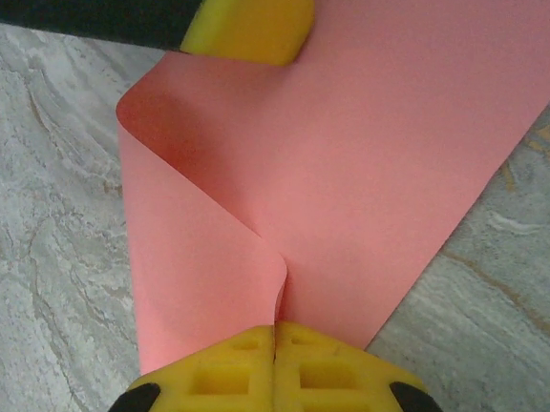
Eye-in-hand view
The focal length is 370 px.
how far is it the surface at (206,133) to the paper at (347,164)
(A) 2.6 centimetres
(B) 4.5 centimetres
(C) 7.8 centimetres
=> (B) 4.5 centimetres
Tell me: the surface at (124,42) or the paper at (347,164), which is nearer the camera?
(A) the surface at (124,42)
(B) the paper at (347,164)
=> (A) the surface at (124,42)
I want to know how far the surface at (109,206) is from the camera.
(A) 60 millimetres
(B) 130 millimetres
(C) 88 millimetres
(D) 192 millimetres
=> (B) 130 millimetres
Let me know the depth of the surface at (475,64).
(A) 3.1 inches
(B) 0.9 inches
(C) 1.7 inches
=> (A) 3.1 inches
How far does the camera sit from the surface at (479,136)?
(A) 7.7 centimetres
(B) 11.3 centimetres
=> (A) 7.7 centimetres
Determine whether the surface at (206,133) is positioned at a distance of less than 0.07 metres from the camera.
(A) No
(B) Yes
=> (A) No
